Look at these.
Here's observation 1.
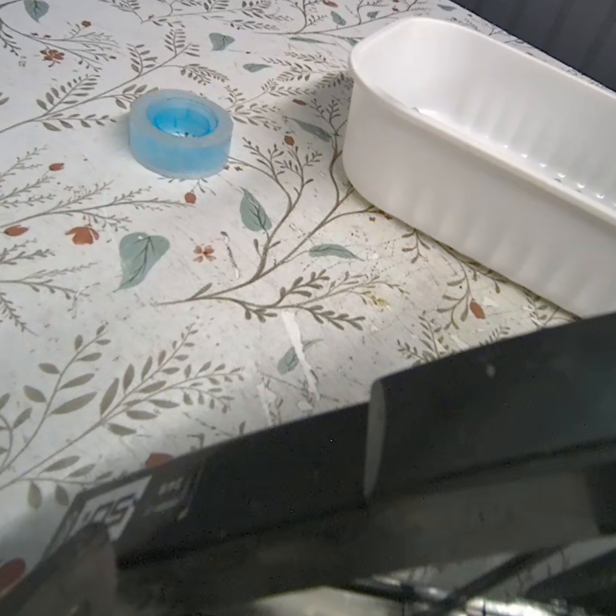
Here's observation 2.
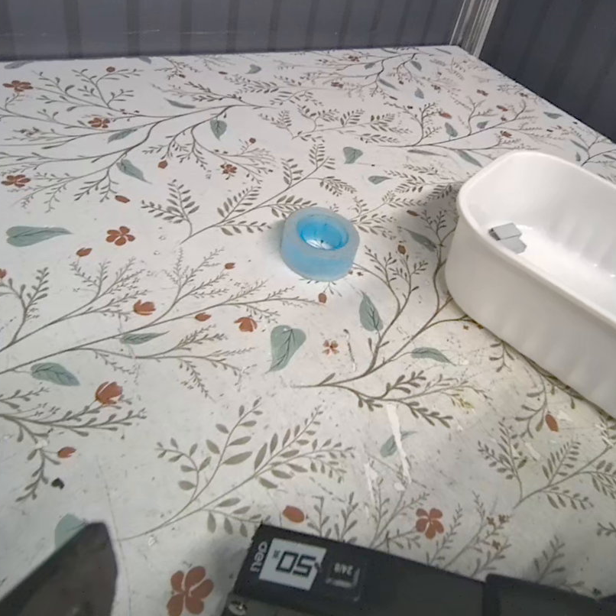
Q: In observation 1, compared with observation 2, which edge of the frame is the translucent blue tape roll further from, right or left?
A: right
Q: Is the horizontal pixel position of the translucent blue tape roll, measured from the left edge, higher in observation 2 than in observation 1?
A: yes
